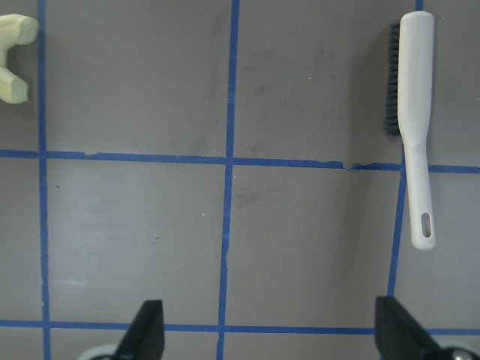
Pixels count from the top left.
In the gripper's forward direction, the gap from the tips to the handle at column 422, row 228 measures 25.4 centimetres.
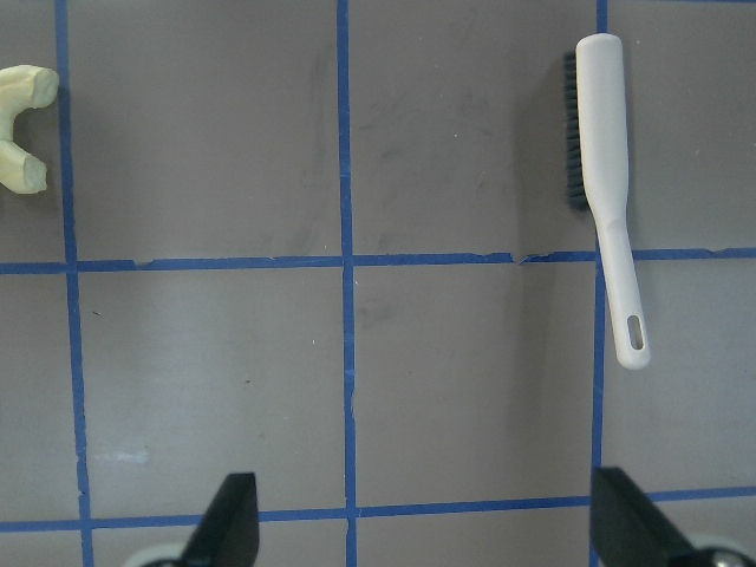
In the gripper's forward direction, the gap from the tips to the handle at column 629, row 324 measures 30.2 centimetres.
